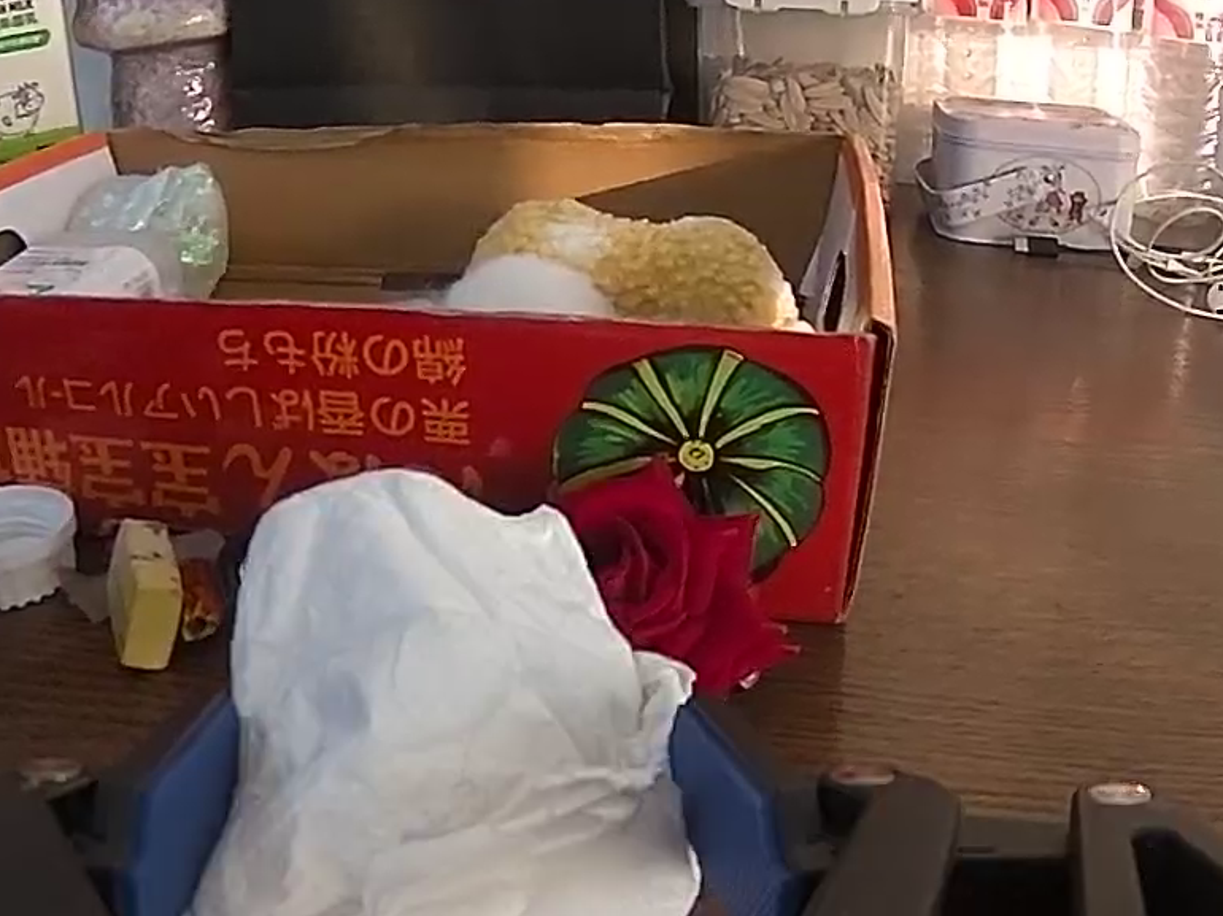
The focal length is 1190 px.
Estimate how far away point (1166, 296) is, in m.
0.457
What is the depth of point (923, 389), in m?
0.375
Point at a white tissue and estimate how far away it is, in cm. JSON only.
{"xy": [450, 846], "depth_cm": 12.3}
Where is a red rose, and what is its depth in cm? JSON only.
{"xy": [671, 567], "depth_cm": 21.8}
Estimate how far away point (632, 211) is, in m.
0.451
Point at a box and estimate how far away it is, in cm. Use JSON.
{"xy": [167, 408], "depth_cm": 27.8}
